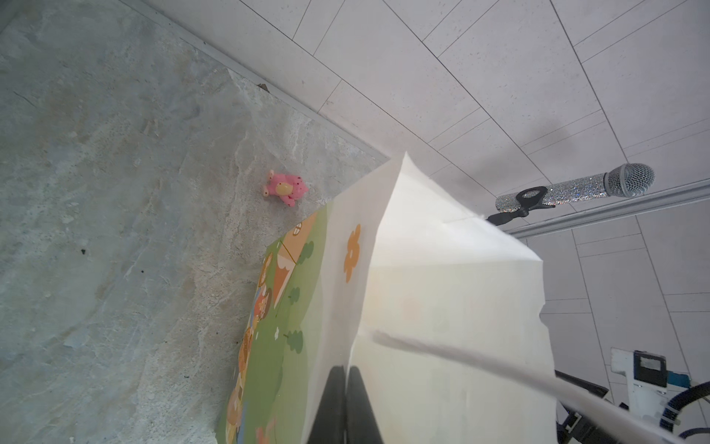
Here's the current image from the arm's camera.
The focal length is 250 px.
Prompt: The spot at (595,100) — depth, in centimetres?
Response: 42.3 cm.

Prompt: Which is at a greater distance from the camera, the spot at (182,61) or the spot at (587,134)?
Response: The spot at (587,134).

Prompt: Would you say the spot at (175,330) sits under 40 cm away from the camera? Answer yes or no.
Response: Yes.

